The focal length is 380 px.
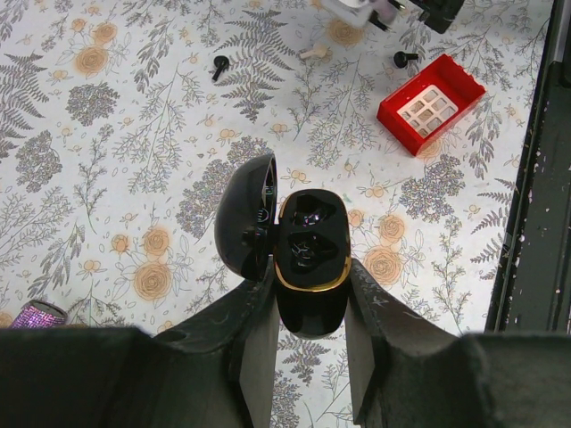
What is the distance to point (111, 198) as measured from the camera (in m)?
0.438

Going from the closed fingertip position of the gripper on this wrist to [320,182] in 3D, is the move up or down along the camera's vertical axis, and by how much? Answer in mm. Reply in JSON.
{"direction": "up", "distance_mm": 55}

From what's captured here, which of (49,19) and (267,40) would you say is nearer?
(267,40)

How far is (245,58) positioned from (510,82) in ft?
1.036

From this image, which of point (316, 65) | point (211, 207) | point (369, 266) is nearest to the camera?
point (369, 266)

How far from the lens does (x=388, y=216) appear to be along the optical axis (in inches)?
15.77

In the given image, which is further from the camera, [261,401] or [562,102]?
[562,102]

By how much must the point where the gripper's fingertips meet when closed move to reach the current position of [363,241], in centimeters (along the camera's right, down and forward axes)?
(7.2, 0.8, 24.8)

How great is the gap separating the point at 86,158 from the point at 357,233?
0.317 metres

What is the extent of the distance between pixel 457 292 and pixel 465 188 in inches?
4.40

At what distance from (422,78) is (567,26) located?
20.3cm

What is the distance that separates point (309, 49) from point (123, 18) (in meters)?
0.242

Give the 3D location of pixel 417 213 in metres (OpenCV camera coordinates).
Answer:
(0.141, 0.000, 0.398)

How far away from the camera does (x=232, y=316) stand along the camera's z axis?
0.087 m

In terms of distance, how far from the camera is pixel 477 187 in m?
0.398

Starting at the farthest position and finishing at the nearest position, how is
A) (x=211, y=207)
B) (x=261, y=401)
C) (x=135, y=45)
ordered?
(x=135, y=45), (x=211, y=207), (x=261, y=401)

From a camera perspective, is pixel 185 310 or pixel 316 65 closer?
pixel 185 310

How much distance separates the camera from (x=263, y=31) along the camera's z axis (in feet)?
1.568

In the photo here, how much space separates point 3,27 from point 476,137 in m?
0.600

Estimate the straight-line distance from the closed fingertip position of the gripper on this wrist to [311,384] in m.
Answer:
0.260

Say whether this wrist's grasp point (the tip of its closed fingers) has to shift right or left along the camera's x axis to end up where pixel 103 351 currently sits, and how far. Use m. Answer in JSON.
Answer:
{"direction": "left", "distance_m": 0.026}

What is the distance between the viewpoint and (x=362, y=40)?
0.461 meters

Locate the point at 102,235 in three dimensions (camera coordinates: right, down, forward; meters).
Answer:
(-0.196, 0.024, 0.427)

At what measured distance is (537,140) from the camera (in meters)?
0.404

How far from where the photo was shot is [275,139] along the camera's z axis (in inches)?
17.23

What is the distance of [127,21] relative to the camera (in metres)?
0.502

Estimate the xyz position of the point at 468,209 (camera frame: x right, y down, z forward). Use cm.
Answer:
(19.5, -0.4, 39.3)
